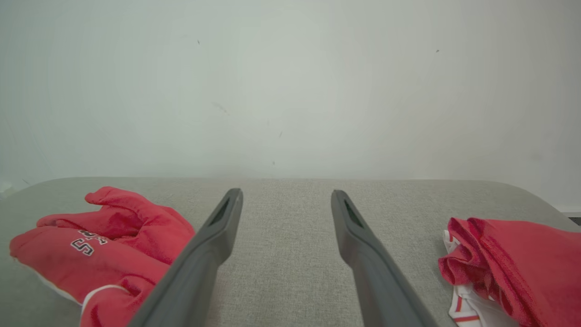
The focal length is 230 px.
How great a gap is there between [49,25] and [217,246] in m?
0.865

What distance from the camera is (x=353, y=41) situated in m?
0.513

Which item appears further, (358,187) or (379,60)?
(379,60)

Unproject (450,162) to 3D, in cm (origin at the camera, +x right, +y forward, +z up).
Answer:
(45.5, 64.2, 0.3)

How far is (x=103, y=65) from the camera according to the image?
1.938 feet

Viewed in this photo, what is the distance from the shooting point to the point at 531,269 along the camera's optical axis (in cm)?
17.3

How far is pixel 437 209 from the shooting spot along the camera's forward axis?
0.330 meters

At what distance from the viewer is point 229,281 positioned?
22.9 centimetres

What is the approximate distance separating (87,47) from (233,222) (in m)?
0.779

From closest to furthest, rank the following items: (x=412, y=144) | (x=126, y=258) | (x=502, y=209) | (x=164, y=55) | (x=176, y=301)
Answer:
1. (x=176, y=301)
2. (x=126, y=258)
3. (x=502, y=209)
4. (x=164, y=55)
5. (x=412, y=144)

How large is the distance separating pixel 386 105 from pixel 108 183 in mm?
649

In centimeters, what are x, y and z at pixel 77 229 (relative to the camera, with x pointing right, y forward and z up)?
(-22.5, 22.9, -6.9)

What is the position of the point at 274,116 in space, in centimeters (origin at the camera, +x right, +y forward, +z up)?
(-4.4, 61.8, 12.9)

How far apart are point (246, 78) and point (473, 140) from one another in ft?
2.059

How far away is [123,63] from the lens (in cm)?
58.3

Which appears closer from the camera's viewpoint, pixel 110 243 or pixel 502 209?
pixel 110 243

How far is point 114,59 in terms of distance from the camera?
579mm

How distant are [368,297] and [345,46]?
560mm

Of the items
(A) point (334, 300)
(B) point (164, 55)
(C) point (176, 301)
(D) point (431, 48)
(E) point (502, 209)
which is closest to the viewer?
(C) point (176, 301)

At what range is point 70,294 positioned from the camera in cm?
17.5

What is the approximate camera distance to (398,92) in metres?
0.560

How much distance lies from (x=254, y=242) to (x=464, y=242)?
0.220 meters

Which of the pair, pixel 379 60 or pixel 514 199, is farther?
pixel 379 60
